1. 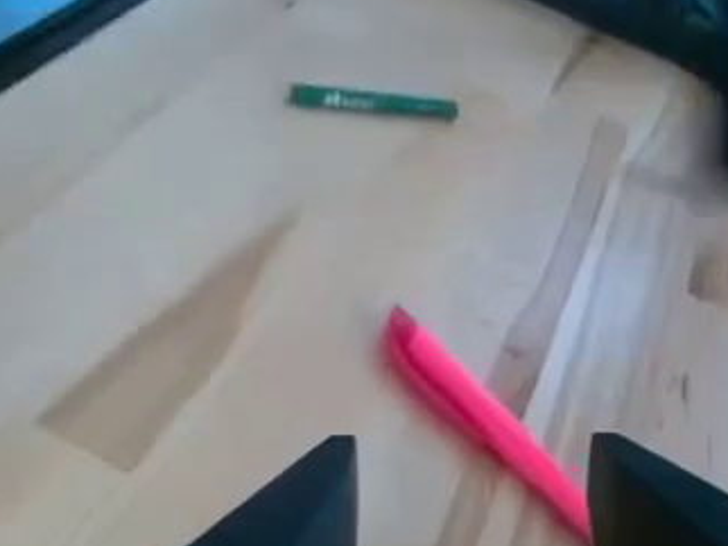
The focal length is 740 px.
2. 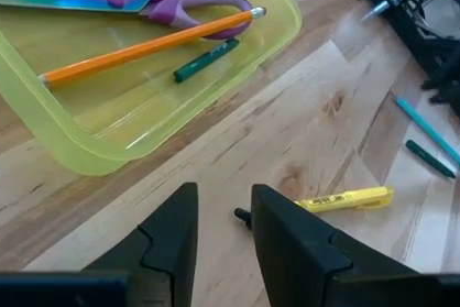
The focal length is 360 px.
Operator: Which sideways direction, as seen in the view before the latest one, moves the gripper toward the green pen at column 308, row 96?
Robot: left
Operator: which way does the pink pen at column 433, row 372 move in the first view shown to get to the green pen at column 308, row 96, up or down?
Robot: up
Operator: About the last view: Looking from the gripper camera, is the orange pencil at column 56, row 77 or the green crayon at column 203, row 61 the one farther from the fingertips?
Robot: green crayon
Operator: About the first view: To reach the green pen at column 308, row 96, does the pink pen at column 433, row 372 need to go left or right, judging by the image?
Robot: left
